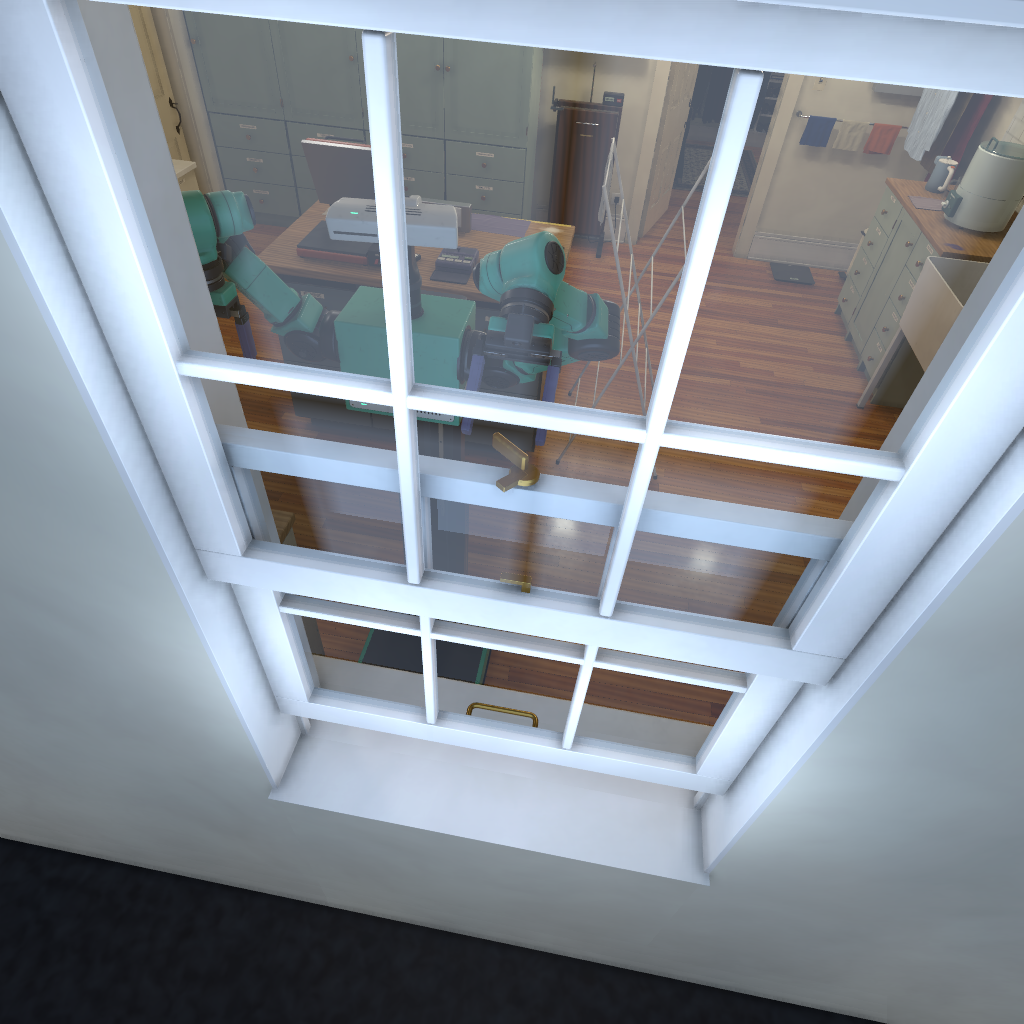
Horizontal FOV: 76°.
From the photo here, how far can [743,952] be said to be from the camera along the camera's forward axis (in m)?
1.457

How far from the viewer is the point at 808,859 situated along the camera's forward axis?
41.43 inches

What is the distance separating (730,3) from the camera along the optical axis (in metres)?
0.365

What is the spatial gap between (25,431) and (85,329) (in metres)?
0.150

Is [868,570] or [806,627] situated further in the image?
[806,627]

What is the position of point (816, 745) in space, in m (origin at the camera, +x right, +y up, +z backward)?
(0.381, -0.292, -0.811)

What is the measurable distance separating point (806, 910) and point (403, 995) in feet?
3.483

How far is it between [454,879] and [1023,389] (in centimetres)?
140.6

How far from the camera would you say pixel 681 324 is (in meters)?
0.503

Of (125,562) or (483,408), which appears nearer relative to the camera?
(483,408)

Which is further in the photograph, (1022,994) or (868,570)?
(1022,994)

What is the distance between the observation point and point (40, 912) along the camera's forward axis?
173.9 centimetres

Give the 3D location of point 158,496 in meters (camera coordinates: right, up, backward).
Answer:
(-0.395, 0.017, -0.725)

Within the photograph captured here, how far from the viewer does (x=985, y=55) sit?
1.190ft

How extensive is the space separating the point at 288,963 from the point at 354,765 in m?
0.851

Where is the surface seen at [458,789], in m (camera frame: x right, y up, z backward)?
(-0.103, -0.533, -1.245)

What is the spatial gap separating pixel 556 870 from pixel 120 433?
1122 mm

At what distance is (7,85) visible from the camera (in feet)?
1.510

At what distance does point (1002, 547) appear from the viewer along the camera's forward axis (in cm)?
54.9

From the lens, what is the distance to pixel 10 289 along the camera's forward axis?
0.533 meters

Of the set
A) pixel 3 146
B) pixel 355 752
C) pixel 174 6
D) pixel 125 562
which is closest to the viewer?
pixel 174 6

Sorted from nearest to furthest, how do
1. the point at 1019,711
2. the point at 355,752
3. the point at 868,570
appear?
the point at 868,570 < the point at 1019,711 < the point at 355,752

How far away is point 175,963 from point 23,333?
1787mm
